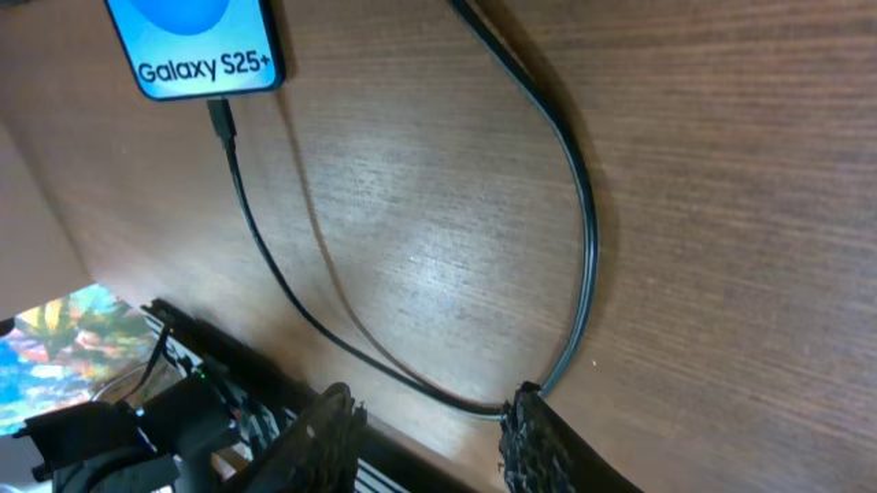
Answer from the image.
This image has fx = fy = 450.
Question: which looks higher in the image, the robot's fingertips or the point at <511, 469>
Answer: the robot's fingertips

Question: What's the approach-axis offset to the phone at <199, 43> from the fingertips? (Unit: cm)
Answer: 16.4

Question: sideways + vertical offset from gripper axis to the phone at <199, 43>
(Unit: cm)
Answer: left: 11.6, then up: 7.2

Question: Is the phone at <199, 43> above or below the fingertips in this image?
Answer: above

